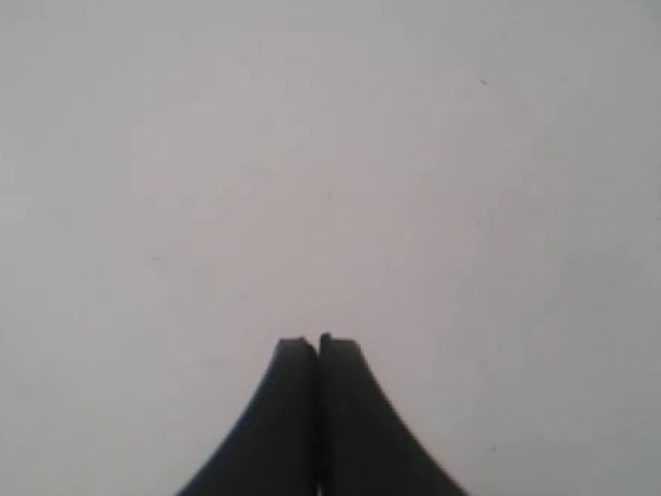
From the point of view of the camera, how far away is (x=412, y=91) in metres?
0.41

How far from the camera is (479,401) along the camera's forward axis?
0.860ft

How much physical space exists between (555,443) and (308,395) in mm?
176

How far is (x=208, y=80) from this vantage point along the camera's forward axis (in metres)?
0.43

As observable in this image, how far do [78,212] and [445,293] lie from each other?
18.4 centimetres

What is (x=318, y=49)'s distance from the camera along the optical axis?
0.45m

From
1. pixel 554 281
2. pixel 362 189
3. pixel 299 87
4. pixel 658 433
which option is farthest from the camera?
pixel 299 87

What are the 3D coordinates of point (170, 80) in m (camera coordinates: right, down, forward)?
(-0.099, -0.103, 0.439)

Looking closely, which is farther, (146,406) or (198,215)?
(198,215)

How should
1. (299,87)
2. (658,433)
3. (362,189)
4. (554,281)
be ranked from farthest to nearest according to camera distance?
(299,87)
(362,189)
(554,281)
(658,433)

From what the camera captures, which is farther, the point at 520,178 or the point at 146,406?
the point at 520,178

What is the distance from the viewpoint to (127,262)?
32.6cm

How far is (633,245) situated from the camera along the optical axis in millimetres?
309

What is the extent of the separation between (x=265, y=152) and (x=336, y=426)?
29.7 cm

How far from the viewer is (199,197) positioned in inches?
14.00

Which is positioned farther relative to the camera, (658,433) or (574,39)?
(574,39)

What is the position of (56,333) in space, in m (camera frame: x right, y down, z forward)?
(-0.113, 0.035, 0.300)

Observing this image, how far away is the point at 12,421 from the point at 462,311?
176 millimetres

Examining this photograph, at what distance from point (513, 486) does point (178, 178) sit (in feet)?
0.71

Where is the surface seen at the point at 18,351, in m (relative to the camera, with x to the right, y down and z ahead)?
(-0.127, 0.042, 0.295)

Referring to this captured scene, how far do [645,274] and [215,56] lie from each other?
286 mm

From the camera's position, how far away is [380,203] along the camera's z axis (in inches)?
13.42

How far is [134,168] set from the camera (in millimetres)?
377
